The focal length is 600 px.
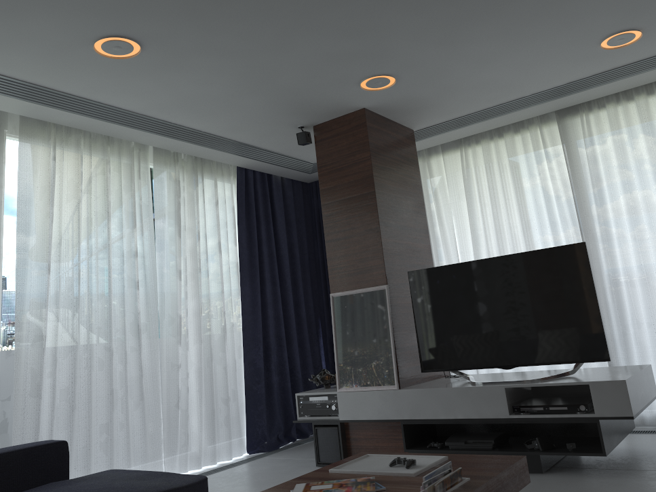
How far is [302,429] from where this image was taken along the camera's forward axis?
19.0 ft

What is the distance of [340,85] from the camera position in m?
4.04

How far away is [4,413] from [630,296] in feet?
14.8

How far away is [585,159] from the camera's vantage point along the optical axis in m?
4.98

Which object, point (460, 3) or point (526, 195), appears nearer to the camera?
point (460, 3)

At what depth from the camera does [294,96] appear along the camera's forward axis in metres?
4.14

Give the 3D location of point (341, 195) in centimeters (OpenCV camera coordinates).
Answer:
(10, -39, 456)

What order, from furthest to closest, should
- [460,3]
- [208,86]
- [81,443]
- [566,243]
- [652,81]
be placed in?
[566,243]
[652,81]
[81,443]
[208,86]
[460,3]

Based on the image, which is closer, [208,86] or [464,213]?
[208,86]

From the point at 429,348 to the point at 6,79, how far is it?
10.5ft

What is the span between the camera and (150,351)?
4605 mm

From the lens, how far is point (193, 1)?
112 inches

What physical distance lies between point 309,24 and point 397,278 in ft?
6.55

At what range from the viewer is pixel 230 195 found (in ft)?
18.3

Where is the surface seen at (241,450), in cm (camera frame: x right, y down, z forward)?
(-73, 170, 519)

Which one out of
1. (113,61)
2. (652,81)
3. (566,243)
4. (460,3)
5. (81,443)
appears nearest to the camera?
(460,3)

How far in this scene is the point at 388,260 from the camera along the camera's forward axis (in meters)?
4.36

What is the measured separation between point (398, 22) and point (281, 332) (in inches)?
132

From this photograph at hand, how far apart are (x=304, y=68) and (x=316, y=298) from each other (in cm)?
316

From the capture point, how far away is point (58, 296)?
406 cm

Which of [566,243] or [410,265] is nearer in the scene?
[410,265]

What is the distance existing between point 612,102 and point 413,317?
2405 mm

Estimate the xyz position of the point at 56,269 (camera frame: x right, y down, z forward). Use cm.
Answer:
(-184, 15, 409)
